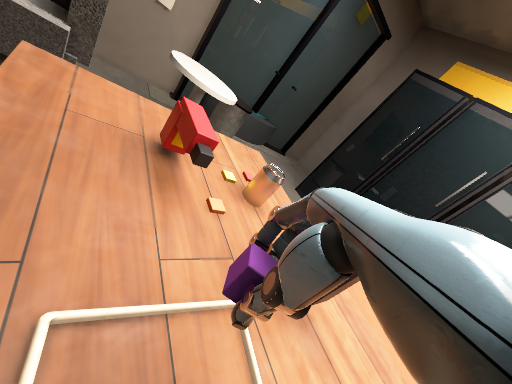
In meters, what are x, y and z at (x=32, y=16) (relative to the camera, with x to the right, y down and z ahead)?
(-0.933, -0.732, 0.906)

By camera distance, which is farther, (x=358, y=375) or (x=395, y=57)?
(x=395, y=57)

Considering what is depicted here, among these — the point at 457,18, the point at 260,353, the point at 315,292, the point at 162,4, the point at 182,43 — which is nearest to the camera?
the point at 315,292

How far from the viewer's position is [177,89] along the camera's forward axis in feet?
9.447

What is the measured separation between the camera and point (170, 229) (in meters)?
0.343

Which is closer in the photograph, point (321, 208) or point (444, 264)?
point (444, 264)

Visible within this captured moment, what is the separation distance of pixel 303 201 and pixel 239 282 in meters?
0.077

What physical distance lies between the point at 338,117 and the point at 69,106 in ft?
15.972

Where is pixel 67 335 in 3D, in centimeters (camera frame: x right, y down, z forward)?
(-16.7, 12.7, 19.2)

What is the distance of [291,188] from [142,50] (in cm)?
264.0

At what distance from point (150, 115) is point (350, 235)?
0.595 m

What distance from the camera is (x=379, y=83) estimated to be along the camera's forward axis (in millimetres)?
4118

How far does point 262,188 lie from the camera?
534 millimetres

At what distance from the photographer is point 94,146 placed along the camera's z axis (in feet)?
1.192

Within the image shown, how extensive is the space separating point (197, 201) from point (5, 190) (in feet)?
0.826

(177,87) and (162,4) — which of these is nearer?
(162,4)

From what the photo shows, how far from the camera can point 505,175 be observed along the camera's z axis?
197.8cm

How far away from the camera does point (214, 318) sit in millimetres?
287

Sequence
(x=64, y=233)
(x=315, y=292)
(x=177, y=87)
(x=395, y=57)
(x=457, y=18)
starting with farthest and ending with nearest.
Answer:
1. (x=395, y=57)
2. (x=457, y=18)
3. (x=177, y=87)
4. (x=64, y=233)
5. (x=315, y=292)

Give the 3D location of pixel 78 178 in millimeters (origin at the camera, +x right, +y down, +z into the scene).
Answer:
(-249, -19, 304)

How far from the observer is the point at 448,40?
3.473m

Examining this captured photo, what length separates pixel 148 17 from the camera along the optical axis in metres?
2.338

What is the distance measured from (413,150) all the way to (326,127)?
2.357 meters
